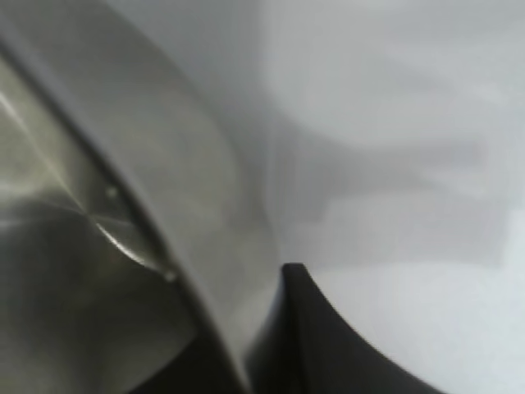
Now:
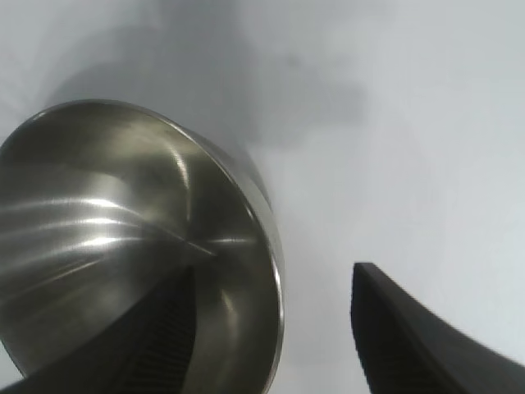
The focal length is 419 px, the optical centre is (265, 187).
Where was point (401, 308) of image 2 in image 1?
on the gripper
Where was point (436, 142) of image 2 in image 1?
out of view
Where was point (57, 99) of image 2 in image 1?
out of view
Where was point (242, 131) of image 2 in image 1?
out of view
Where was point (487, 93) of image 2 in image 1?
out of view
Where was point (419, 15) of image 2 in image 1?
out of view
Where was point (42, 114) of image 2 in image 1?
out of view
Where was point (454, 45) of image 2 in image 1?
out of view
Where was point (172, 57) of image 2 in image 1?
out of view
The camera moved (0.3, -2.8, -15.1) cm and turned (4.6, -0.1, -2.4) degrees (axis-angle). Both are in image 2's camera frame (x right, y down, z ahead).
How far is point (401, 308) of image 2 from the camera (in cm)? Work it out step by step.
Same point in image 1: it moves with the camera, so can't triangulate
Depth by eye ≈ 9.2 cm
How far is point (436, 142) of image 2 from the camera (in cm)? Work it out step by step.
Same point in image 1: out of view, so can't triangulate
Depth by eye ≈ 26.0 cm
